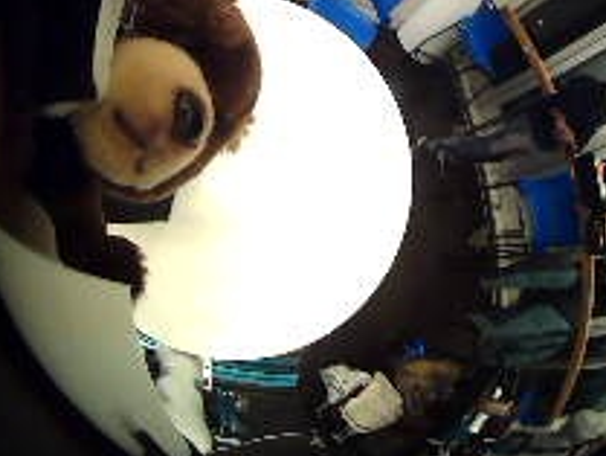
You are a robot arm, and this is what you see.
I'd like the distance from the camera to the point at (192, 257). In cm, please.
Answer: 49.6
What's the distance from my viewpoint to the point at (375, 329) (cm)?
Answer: 145.4
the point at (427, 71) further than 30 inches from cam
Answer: Yes.
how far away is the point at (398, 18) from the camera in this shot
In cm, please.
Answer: 129.7
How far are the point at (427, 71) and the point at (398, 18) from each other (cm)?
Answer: 68.6
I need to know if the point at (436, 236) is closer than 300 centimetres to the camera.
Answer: Yes.
